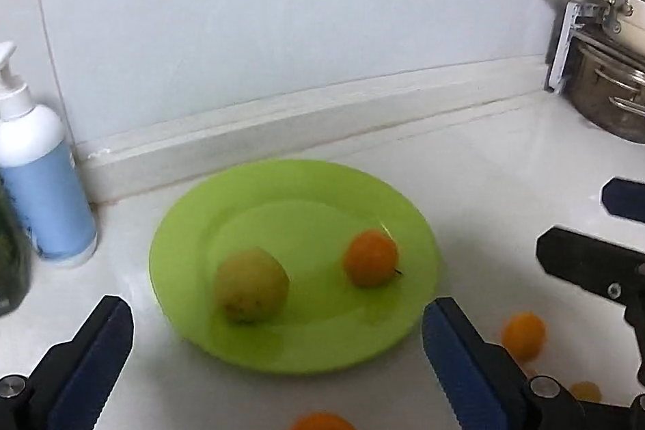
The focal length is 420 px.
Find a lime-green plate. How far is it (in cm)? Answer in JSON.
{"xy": [283, 182], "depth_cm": 38.4}
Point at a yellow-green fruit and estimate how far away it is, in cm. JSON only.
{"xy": [250, 284], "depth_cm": 25.2}
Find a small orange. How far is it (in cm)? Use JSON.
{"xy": [371, 258], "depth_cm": 28.0}
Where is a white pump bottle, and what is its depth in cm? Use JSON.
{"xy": [44, 175], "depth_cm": 25.9}
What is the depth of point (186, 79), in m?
0.371
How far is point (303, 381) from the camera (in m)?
0.244
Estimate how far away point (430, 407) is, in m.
0.224
